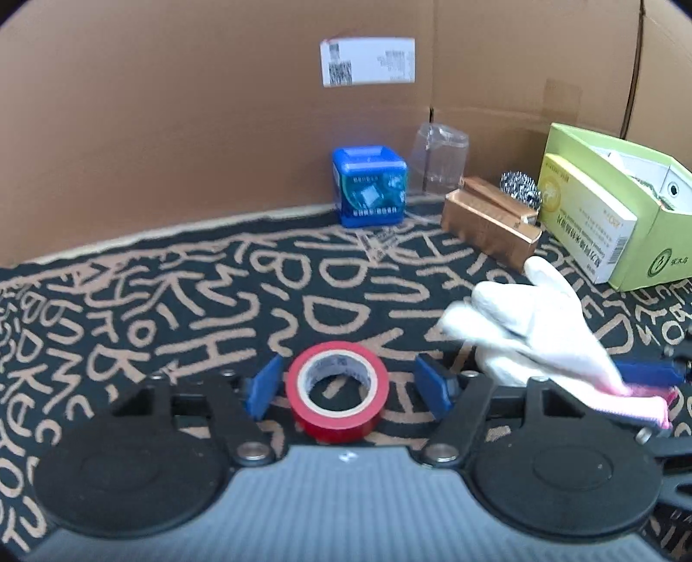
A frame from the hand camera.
A straight line from the surface at <425, 77> to the surface at <318, 424> would be 27.3 cm long.
Looking through the camera, the surface at <318, 424> is about 12.1 cm away.
The photo places the surface at <505, 200> at a depth of 24.6 cm.
The range from the camera to the surface at <163, 228> is 27.2 cm.
The additional distance from the camera to the surface at <425, 77>, beyond the surface at <244, 433>, is 16.7 cm.
As far as I can tell, the surface at <437, 321> is 18.9 cm from the camera.
Seen from the camera, the surface at <403, 335> lies at a depth of 18.1 cm.
